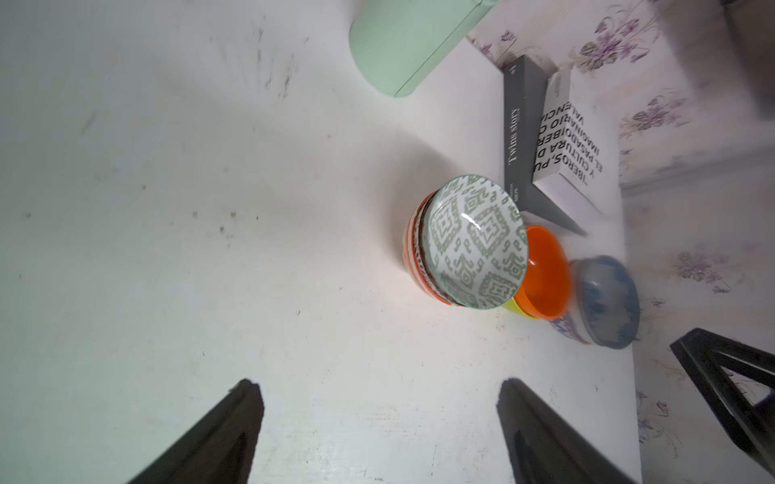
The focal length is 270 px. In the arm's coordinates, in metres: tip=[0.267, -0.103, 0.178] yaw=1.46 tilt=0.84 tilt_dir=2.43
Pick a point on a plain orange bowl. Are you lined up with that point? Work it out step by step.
Plain orange bowl: at (542, 298)
Spot straight below the gripper: (278, 334)
Gap right in the picture ≈ 0.326 m
Gap up in the picture ≈ 0.027 m
Picture right, in the arm's axes = (cos(yaw), sin(yaw)) = (cos(1.46), sin(1.46)) = (0.111, 0.994)
Picture up, in the arm's axes = (-sin(yaw), cos(yaw)) = (-0.994, 0.111)
Move = gap right × picture right + gap up × picture up = 0.326 × (0.111, 0.994) + 0.027 × (-0.994, 0.111) = (0.009, 0.327) m
New position = tip + move = (0.267, -0.103) + (0.009, 0.327) = (0.276, 0.224) m
Length of the move = √(0.009² + 0.327²) = 0.327 m
Lined up (within 0.02 m)? 0.327 ≥ 0.02, so no
